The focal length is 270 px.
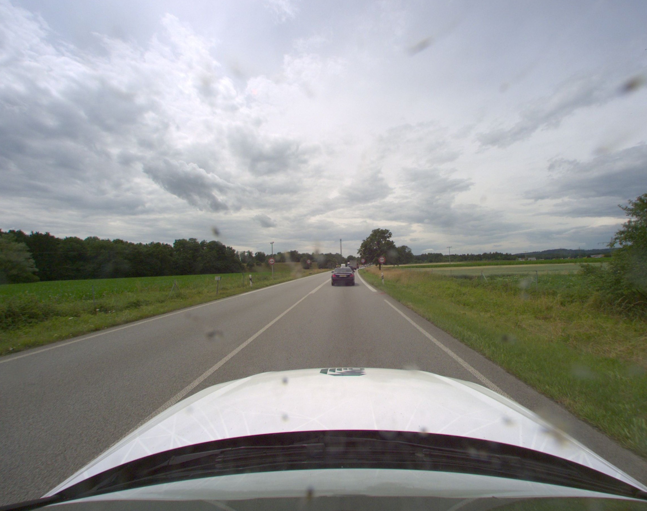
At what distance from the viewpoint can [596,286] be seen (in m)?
7.91

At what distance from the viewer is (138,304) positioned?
51.1 ft

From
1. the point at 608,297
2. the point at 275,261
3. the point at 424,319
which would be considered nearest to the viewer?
the point at 424,319

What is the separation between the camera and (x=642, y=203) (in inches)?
283

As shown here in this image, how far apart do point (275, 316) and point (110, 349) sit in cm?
388

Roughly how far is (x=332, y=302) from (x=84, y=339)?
7524 millimetres

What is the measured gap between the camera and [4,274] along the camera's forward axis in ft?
274

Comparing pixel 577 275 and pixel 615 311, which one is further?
pixel 577 275

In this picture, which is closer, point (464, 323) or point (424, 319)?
point (464, 323)

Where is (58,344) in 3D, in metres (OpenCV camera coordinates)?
(-5.49, 1.82, 5.93)

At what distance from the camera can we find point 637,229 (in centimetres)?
712

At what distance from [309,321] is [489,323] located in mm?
4634

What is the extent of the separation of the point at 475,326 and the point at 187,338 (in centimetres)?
648

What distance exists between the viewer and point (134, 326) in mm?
7444

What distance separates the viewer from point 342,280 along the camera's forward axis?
1984 centimetres

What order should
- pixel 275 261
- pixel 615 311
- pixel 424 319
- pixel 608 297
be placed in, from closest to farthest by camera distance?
pixel 424 319 → pixel 615 311 → pixel 608 297 → pixel 275 261

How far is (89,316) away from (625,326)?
56.8 ft

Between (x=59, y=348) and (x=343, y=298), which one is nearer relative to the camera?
(x=59, y=348)

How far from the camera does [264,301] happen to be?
1226 cm

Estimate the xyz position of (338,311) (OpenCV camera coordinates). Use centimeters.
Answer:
(52, 183, 892)

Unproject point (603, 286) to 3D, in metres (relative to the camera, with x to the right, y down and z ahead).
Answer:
(9.06, 1.00, 8.28)

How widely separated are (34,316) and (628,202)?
19966 millimetres

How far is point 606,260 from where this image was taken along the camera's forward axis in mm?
8209
